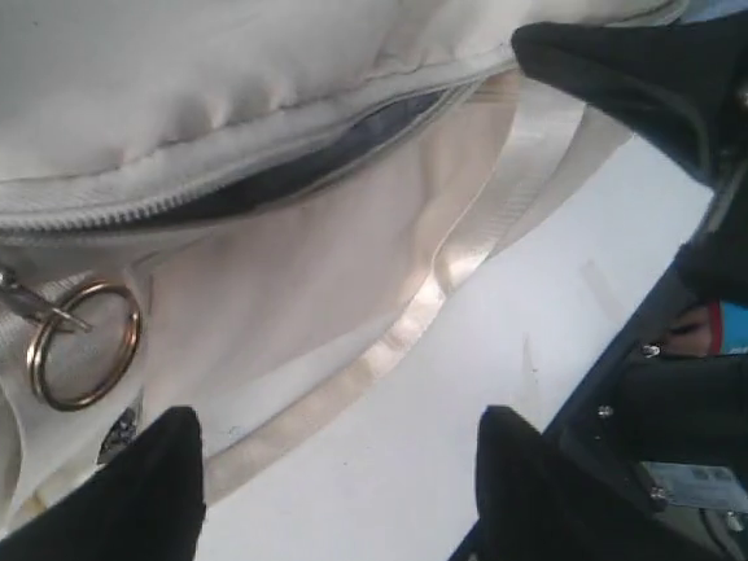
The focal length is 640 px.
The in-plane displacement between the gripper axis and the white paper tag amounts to 0.23m right and 0.19m down.
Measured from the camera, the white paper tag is 0.41m away.
